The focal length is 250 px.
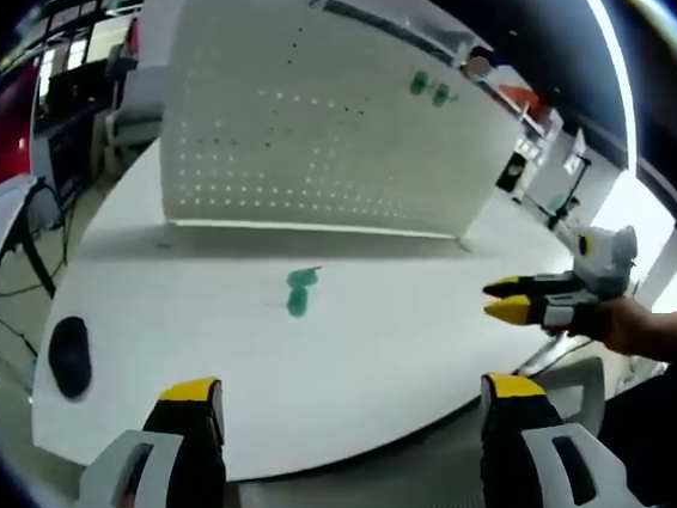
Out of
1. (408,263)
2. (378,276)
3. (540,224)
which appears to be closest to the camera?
(378,276)

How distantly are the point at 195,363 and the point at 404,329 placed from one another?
28.8cm

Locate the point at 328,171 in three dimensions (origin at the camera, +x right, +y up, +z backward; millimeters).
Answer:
(-18, 138, -412)

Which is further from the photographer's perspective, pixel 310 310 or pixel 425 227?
pixel 425 227

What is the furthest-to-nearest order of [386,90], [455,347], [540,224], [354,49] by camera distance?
1. [540,224]
2. [455,347]
3. [386,90]
4. [354,49]

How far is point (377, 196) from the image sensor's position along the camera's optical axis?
0.481 meters

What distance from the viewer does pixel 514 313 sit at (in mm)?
207

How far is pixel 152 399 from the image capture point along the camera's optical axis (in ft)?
0.583

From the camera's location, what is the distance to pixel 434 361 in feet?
1.069

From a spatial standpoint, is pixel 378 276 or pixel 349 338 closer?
pixel 349 338

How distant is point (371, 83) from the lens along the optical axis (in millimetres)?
320

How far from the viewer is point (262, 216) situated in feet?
1.414

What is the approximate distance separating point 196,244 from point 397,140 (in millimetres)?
379

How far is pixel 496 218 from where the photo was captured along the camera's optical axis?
3.301 ft

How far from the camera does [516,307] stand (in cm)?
20.6

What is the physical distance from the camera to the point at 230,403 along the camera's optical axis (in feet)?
0.696

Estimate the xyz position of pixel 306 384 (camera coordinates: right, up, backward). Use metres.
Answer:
(-0.037, -0.145, -0.256)

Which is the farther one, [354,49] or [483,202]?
[483,202]

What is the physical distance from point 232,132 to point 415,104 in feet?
0.967

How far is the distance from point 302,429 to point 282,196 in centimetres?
34.7

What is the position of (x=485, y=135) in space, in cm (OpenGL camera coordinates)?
(31.5, 26.1, -44.4)

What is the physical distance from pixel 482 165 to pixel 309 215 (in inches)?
16.42

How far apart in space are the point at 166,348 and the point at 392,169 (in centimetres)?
45.2
